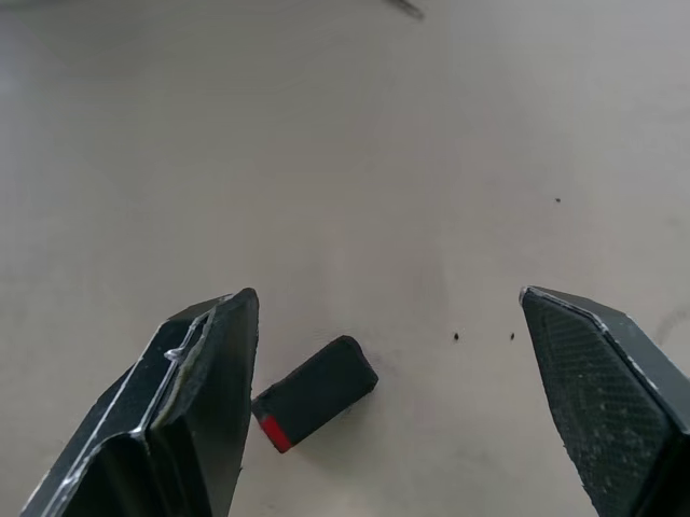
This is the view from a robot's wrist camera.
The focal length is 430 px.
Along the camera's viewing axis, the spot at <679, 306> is 13 centimeters out.
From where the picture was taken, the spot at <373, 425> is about 12 centimeters away.
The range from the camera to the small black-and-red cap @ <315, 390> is 11 centimeters.
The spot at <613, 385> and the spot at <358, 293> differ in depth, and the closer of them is the spot at <613, 385>.
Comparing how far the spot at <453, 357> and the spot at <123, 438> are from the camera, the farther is the spot at <453, 357>.
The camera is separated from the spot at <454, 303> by 13 centimeters.
